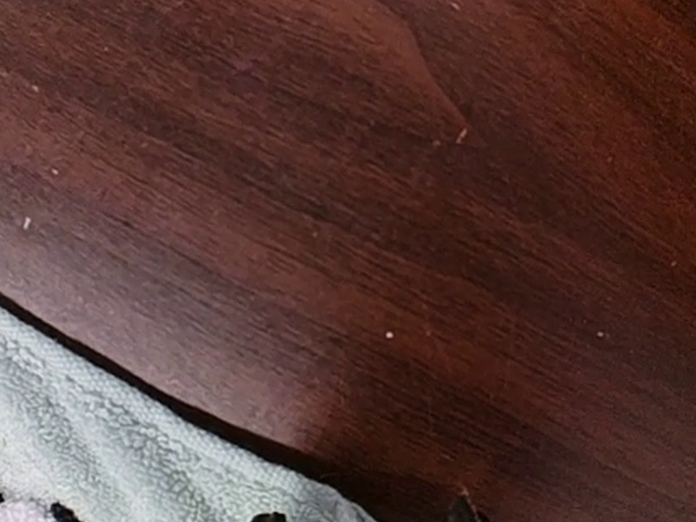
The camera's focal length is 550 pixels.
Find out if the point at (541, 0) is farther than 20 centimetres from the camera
Nope.
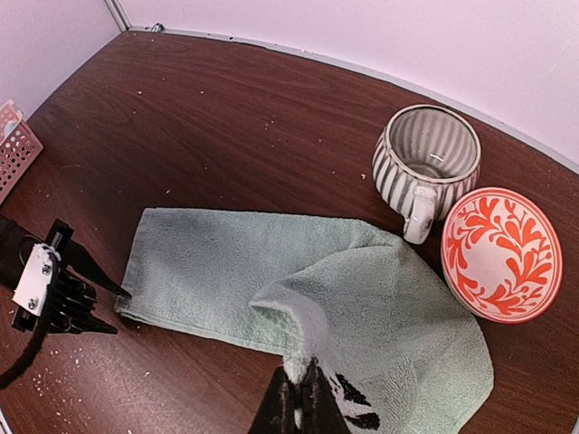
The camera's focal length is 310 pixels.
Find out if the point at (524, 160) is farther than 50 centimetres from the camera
Nope.
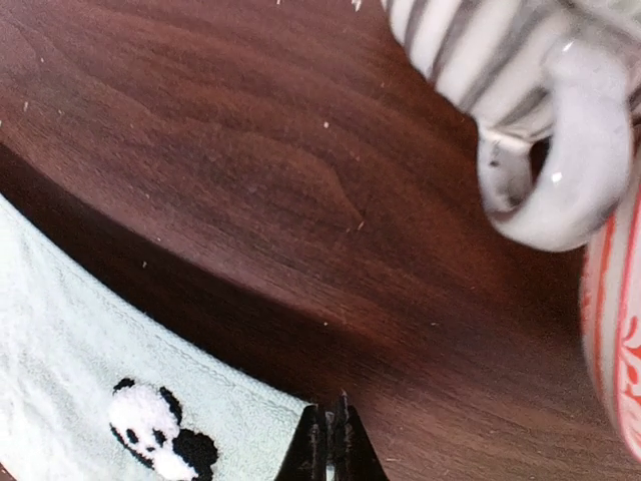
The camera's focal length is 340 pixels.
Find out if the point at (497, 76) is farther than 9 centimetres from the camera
Nope.
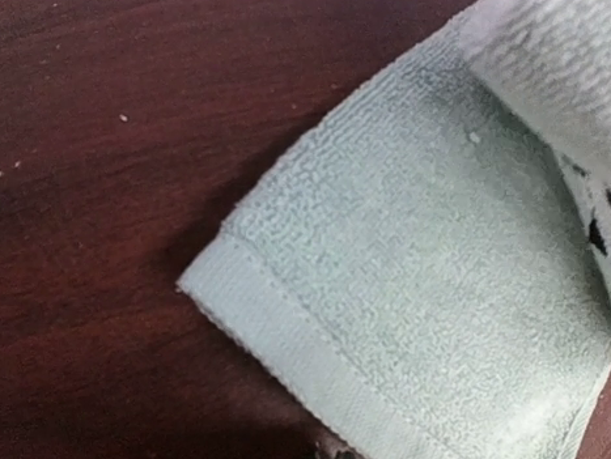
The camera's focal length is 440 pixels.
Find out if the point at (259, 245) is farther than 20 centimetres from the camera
Nope.
